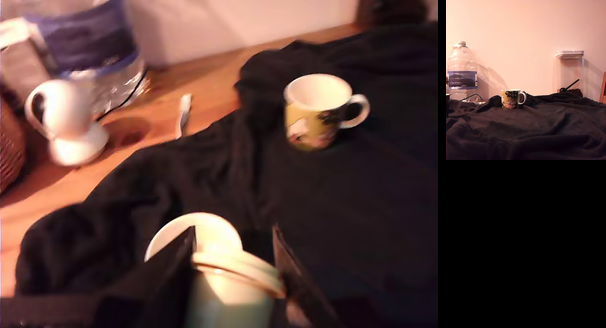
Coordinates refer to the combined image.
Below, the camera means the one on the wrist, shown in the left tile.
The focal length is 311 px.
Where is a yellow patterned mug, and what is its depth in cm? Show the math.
Pixel: (318, 112)
Edge pixels: (298, 77), (336, 133)
Span in pixels = √((336 - 298)² + (133 - 77)²) = 68 px
Actual span ≈ 9.2 cm
Depth = focal length · actual span / span in pixels = 311 · 9.2 / 68 = 42.1 cm
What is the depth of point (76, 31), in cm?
48.0
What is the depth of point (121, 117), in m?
0.549
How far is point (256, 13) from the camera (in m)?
0.656
